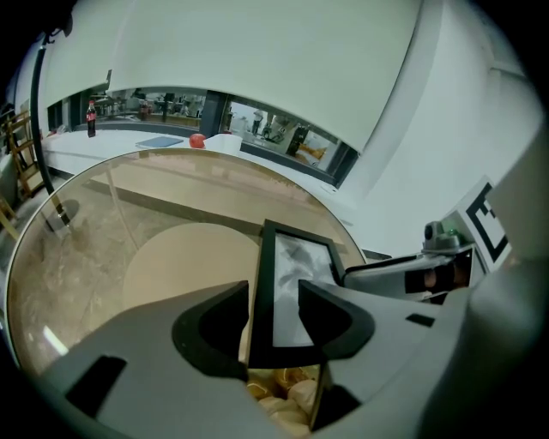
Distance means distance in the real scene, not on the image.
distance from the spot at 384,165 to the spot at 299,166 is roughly 19.7 in
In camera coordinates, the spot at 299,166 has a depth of 31.8 in.
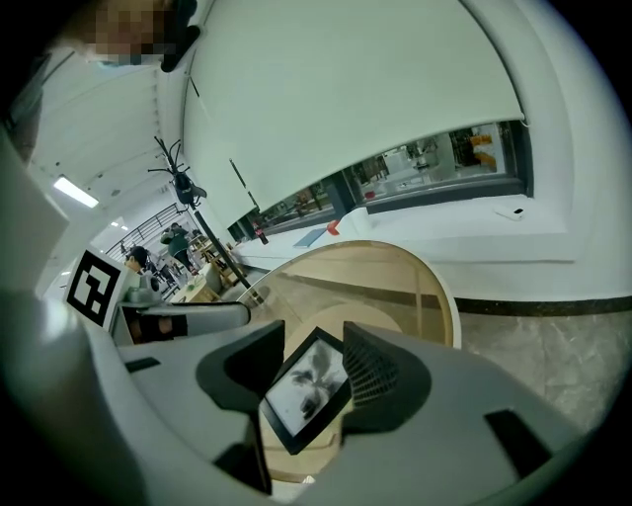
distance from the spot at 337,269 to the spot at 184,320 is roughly 19.6 in
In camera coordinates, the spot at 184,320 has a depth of 4.2 in.
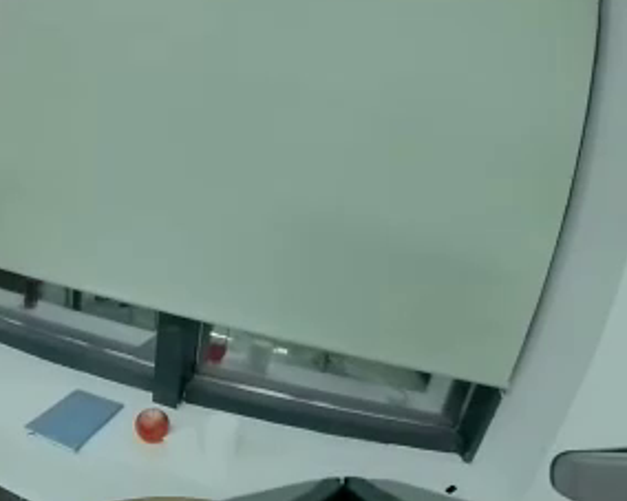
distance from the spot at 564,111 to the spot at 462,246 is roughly 18.0 in
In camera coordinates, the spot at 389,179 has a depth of 28.6 in.
